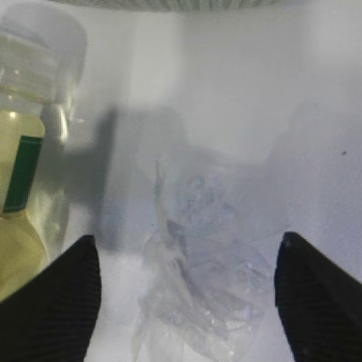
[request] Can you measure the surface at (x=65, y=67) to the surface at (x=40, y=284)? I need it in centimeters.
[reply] 10.5 cm.
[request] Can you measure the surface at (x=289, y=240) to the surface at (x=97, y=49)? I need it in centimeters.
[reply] 11.3 cm.
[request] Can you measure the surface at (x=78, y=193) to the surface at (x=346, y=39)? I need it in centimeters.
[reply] 13.0 cm.
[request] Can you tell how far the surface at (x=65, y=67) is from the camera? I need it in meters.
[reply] 0.162 m.
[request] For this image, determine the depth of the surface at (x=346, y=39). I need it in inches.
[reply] 5.8 in.
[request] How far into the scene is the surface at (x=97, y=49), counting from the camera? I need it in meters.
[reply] 0.160 m.
